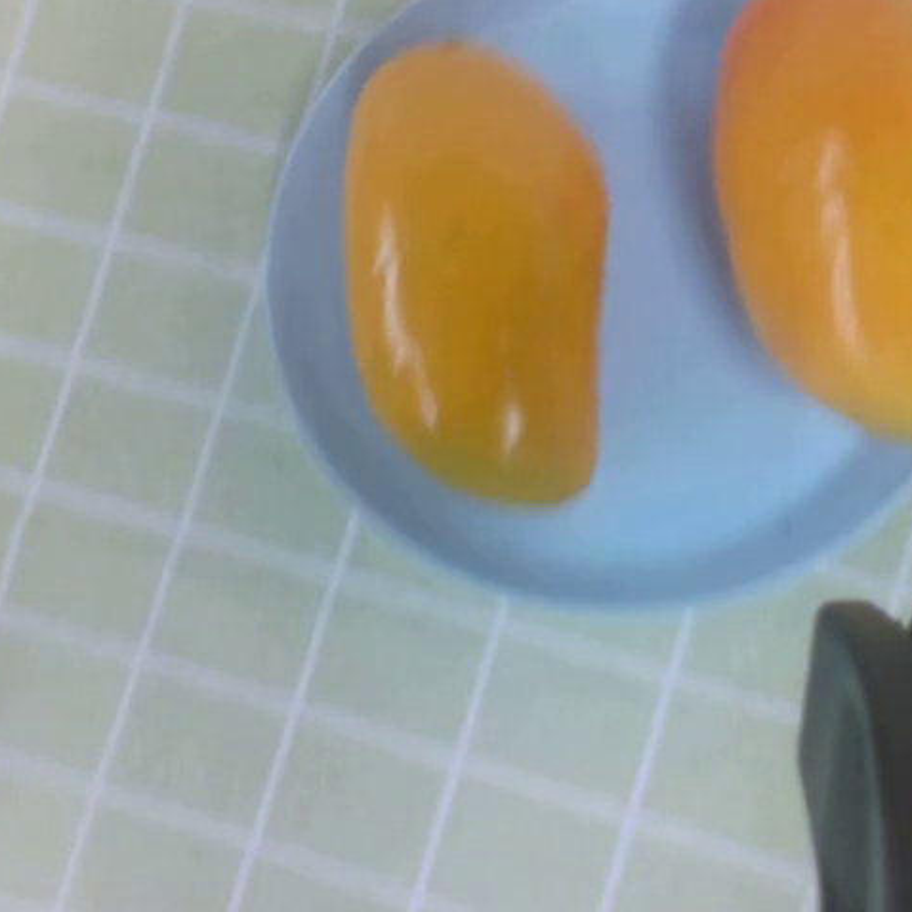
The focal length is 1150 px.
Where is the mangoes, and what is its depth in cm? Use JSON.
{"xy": [474, 264], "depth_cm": 26.6}
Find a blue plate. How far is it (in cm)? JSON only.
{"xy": [680, 474], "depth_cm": 31.7}
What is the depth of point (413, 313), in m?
0.27
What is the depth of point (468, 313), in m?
0.27
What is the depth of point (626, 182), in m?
0.33
